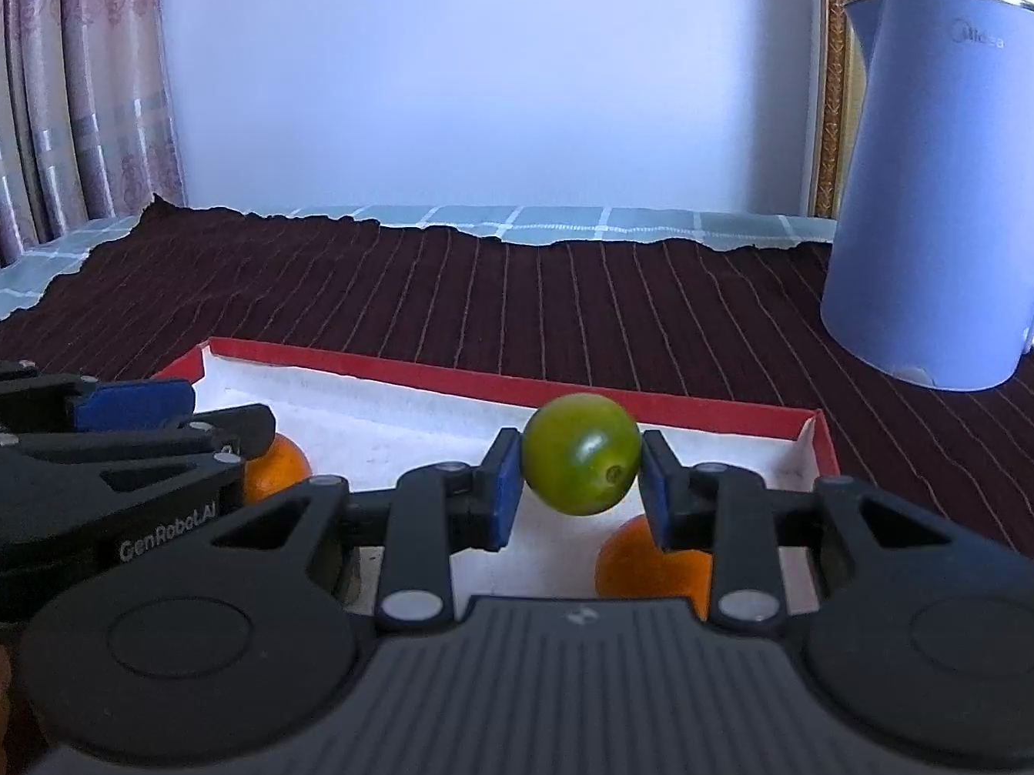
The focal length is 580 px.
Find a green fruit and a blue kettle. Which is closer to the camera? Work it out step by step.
Green fruit: pixel (581, 443), depth ≈ 13.0 cm
Blue kettle: pixel (948, 259), depth ≈ 26.8 cm
Compare the depths: 13.0 < 26.8
Closer: green fruit
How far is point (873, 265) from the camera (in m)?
0.31
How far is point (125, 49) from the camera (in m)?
0.83
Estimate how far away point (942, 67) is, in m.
0.24
